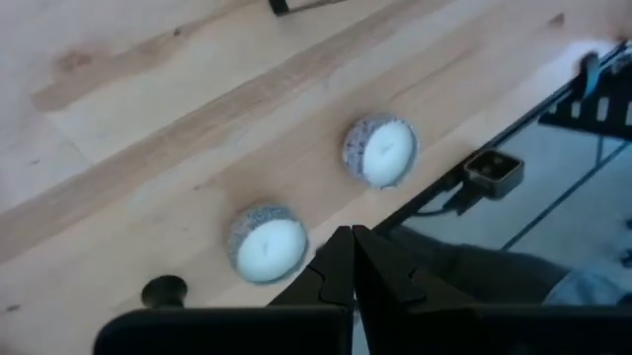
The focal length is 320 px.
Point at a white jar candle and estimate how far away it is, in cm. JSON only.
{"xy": [380, 142], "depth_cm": 25.5}
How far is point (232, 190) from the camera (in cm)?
24.3
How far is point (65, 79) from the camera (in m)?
0.174
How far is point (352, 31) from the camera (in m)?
0.243
